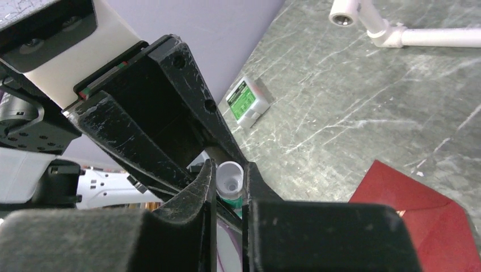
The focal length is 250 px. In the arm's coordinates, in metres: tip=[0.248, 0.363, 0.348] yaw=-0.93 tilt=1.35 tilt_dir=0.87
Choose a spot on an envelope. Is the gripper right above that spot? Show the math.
Envelope: pixel (433, 215)
Where the gripper would land: (401, 205)
Gap right in the image ≈ 0.035 m
Gap up in the image ≈ -0.016 m
Image right, in the arm's axes = (cos(yaw), sin(yaw)) = (cos(-0.93), sin(-0.93)) = (0.598, -0.802)
Image up, in the arm's axes = (-sin(yaw), cos(yaw)) = (0.802, 0.598)
Move = gap right × image right + gap up × image up = 0.035 × (0.598, -0.802) + (-0.016) × (0.802, 0.598) = (0.008, -0.038) m
Target = tip + move = (0.248, 0.363) + (0.008, -0.038) = (0.256, 0.325) m
Length of the move = √(0.008² + (-0.038)²) = 0.039 m
Lined up (within 0.02 m)? 0.039 ≥ 0.02, so no
